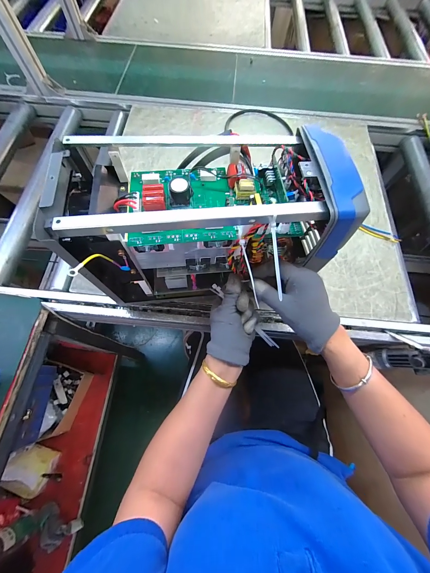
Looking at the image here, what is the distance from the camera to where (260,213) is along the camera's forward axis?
296mm

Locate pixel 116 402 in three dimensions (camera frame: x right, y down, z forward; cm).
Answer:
(-46.2, 54.4, 107.8)

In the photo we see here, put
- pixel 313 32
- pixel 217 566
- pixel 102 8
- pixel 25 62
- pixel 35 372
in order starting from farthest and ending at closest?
pixel 313 32, pixel 102 8, pixel 25 62, pixel 35 372, pixel 217 566

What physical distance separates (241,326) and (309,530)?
0.227 m

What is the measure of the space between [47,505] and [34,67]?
3.963 feet

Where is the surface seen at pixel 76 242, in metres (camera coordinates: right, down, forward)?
(-0.171, -0.054, 0.284)

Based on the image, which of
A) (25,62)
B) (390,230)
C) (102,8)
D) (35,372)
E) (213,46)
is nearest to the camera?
(35,372)

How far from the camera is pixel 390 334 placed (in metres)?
0.452

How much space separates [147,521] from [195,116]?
34.70 inches

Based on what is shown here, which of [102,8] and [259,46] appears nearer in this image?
[259,46]

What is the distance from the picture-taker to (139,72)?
77.0 centimetres

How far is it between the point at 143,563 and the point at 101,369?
2.057 ft

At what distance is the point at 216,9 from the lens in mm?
969

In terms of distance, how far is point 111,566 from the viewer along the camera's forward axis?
21.7cm

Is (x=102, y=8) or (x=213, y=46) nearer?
(x=213, y=46)

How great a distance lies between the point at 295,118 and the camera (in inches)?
27.06

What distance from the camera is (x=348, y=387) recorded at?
31.5 centimetres

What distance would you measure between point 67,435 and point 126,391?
422mm

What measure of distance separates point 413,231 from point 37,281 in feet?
4.245

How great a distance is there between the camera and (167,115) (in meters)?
0.685

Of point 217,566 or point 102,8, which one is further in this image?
point 102,8

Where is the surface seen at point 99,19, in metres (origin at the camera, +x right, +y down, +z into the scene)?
(-0.542, -1.252, 1.080)

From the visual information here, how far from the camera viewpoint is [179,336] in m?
1.210
